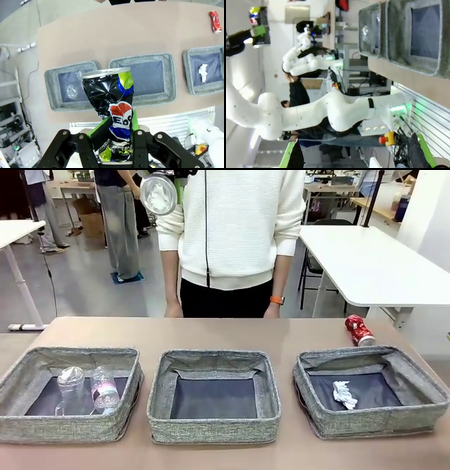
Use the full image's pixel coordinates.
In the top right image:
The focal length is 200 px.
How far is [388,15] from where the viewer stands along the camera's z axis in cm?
63.8

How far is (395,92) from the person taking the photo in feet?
3.553

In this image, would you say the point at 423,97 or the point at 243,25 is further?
the point at 243,25

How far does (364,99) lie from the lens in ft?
3.165

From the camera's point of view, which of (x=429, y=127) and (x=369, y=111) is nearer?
(x=429, y=127)

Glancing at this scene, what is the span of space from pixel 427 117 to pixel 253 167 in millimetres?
3366

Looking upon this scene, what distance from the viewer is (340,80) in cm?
276.0

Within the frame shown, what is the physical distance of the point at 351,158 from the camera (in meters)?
4.040

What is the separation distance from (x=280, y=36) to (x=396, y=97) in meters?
4.330

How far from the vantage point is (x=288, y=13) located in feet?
14.299

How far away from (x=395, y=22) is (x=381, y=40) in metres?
0.091

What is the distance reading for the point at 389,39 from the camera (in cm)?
65.8

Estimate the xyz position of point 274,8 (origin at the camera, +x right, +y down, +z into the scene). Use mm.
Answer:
(-1588, -1872, 4584)

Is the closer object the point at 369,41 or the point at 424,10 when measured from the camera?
the point at 424,10

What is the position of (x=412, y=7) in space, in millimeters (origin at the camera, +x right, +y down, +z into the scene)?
(243, -254, 601)

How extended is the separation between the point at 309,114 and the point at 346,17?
124.39 inches

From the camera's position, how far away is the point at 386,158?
9.255 feet
